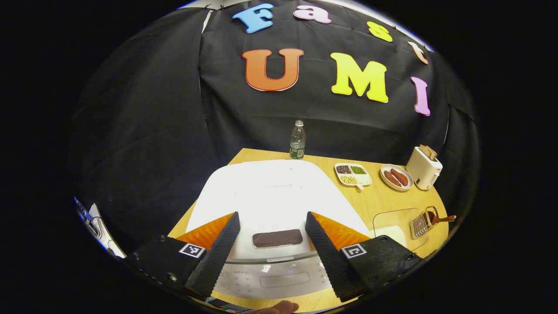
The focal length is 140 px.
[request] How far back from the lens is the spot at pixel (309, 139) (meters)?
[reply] Close to 0.721 meters.
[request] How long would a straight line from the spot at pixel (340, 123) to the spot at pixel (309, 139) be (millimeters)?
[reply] Approximately 193 millimeters.
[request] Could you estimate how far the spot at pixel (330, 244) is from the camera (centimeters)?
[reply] Close to 7.9 centimeters.
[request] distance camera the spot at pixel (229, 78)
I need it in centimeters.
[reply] That's 57.7 centimeters.
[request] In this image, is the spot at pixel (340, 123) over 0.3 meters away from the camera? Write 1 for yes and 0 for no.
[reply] 1
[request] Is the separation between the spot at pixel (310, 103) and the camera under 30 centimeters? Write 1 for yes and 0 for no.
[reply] 0
